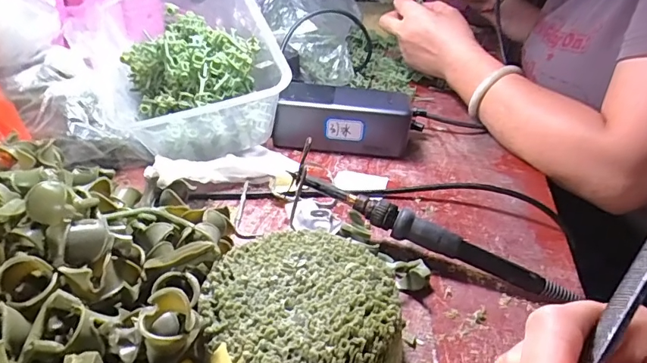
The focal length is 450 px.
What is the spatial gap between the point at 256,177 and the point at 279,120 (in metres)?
0.075

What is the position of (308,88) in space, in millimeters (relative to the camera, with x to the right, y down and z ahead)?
(-14, -90, 432)

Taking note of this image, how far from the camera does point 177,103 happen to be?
37.7 cm

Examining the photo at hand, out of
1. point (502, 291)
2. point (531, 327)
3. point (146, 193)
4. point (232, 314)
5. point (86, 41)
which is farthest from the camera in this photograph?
point (86, 41)

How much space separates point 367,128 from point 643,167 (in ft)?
0.756

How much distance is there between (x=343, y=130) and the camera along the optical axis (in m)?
0.425

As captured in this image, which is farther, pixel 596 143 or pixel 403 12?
pixel 403 12

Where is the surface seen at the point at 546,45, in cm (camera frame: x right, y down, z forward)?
(26.9, -16.4, 54.3)

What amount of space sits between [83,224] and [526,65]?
54.8 centimetres

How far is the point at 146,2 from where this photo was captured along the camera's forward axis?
55.7 cm

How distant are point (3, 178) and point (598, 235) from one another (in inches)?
26.99

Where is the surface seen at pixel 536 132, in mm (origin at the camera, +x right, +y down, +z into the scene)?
(199, -46, 421)

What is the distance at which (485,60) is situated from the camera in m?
0.490

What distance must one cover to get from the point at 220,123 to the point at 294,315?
0.215 metres

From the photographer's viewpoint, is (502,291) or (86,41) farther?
(86,41)

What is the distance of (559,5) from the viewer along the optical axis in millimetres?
576

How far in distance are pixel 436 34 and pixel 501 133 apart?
0.487 ft

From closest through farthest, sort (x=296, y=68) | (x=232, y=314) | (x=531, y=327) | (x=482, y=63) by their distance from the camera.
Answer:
(x=531, y=327) → (x=232, y=314) → (x=482, y=63) → (x=296, y=68)

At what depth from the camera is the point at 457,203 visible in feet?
1.257

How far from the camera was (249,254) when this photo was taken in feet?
0.819

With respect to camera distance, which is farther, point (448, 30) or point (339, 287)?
point (448, 30)

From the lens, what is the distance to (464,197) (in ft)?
1.274

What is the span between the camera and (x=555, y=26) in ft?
1.786
